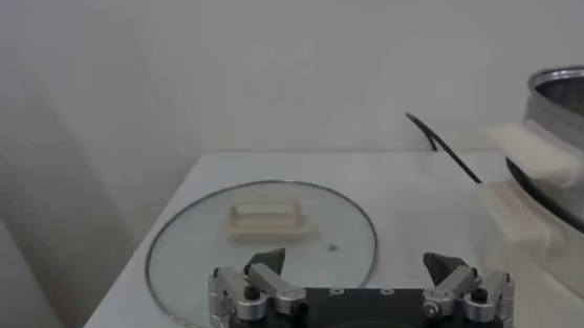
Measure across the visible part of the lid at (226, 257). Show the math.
Physical span ≈ 28.6 cm
Endpoints: (147, 284), (365, 213)
Span in pixels = √((365 - 147)² + (284 - 213)²) = 229 px
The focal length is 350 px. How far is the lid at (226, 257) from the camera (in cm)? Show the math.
Depth = focal length × physical span / span in pixels = 350 × 28.6 / 229 = 43.7 cm
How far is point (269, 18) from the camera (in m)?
0.56
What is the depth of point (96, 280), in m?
0.81
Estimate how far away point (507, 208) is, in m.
0.30
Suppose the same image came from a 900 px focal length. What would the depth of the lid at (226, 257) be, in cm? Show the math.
Depth = focal length × physical span / span in pixels = 900 × 28.6 / 229 = 112.4 cm
